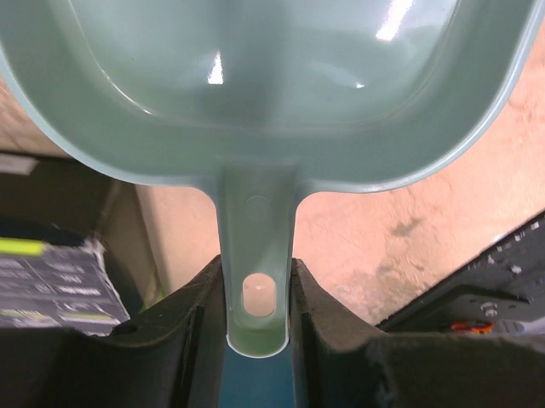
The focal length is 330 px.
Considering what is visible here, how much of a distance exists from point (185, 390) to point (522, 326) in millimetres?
395

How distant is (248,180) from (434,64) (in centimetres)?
7.9

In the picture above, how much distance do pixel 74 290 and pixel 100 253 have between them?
0.044 meters

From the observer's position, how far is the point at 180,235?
228mm

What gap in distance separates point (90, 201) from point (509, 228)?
0.816 ft

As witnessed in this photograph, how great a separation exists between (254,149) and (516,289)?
274 millimetres

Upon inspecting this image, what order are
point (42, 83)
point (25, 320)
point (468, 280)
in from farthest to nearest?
point (468, 280)
point (25, 320)
point (42, 83)

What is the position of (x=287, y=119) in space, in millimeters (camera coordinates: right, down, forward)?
(4, -36, 135)

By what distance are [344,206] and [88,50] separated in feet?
0.485

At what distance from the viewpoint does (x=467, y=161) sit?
170 millimetres

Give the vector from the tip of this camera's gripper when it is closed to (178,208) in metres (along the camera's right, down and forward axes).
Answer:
(-0.053, -0.023, 0.056)

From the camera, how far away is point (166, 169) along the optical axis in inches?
4.34

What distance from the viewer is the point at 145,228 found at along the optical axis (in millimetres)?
218

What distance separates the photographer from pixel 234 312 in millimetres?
131

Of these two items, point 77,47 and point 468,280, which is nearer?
point 77,47

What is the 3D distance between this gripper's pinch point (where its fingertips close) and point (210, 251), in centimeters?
10.5

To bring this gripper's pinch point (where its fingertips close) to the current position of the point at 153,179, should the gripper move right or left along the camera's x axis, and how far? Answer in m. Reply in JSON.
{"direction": "left", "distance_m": 0.032}

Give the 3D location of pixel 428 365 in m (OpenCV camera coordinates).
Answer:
(0.014, 0.015, 0.031)

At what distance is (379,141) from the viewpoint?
125mm

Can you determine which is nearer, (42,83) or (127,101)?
(42,83)

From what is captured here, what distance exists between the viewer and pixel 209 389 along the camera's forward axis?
0.300 ft

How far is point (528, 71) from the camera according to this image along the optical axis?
13.1cm

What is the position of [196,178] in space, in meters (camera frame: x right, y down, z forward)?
(-0.027, -0.009, 0.110)

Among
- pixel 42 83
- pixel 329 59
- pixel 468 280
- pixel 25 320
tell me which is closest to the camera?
pixel 42 83

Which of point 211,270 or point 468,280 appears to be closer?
point 211,270

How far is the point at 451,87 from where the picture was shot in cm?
11.2

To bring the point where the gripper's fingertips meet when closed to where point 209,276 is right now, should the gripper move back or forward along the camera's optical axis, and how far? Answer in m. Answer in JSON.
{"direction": "back", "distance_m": 0.036}
